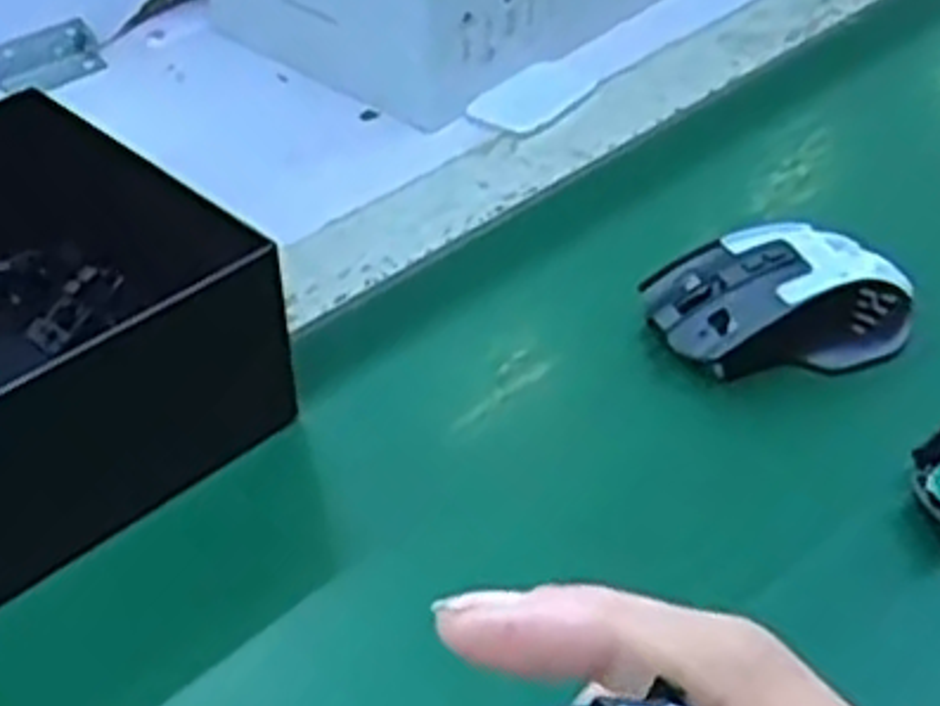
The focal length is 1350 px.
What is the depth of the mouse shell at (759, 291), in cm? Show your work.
Edges: (642, 308), (914, 291)
Real span ~ 11.1 cm
Span in the image = sqrt((914 - 642)**2 + (308 - 291)**2) = 273 px
Distance = focal length * real span / span in the image = 1350 * 11.1 / 273 = 54.9 cm
